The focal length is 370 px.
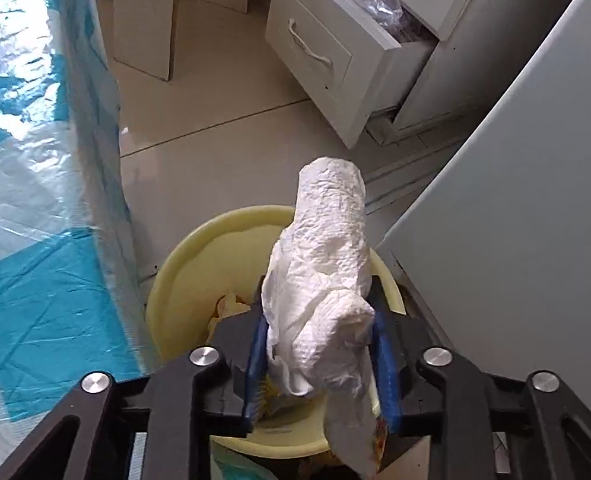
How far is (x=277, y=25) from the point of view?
2.003 feet

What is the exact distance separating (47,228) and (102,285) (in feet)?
0.104

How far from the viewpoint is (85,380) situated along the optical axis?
70 mm

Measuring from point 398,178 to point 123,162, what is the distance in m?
0.527

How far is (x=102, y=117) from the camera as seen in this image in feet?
1.347

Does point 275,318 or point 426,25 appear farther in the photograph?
point 426,25

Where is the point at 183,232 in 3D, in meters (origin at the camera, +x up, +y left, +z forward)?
(0.009, 0.180, 0.572)

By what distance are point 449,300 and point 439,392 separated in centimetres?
42.2

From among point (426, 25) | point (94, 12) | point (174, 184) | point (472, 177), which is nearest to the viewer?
point (472, 177)

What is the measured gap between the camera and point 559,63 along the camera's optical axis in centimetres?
20.0

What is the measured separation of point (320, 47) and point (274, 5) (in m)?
0.163

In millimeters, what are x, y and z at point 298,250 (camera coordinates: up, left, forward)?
(-3, -1, 104)

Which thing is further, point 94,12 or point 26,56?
point 94,12

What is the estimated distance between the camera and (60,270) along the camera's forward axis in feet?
0.346

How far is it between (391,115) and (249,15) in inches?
20.59

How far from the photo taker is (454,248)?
0.402 m

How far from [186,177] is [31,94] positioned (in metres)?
0.487

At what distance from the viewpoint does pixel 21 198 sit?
112 millimetres

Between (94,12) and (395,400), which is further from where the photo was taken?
(94,12)

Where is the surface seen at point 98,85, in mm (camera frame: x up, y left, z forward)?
(197, 268, 407)

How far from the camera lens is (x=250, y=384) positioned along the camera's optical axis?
0.080 m

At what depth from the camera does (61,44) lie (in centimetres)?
15.3

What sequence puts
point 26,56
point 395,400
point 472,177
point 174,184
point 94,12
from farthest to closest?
point 174,184 > point 94,12 > point 472,177 > point 26,56 > point 395,400
